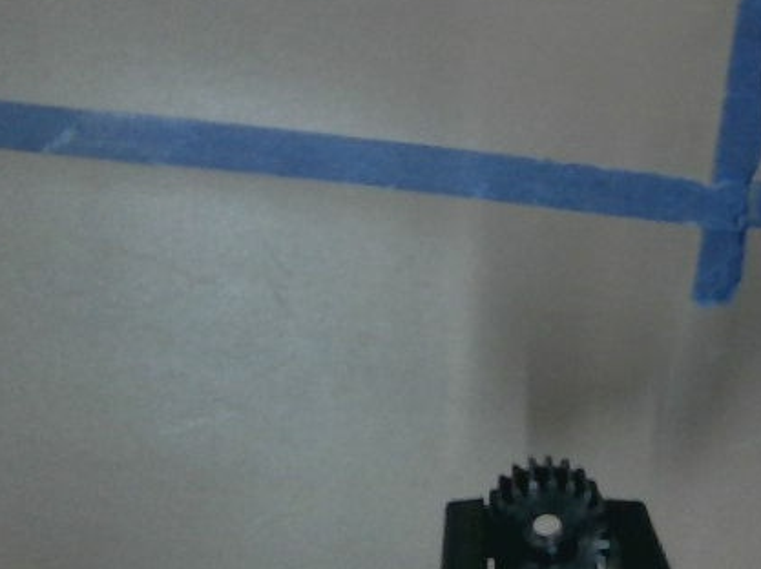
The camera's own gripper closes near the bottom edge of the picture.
Per the wrist feed, pointing the jaws at the small toothed wheel needs a move up.
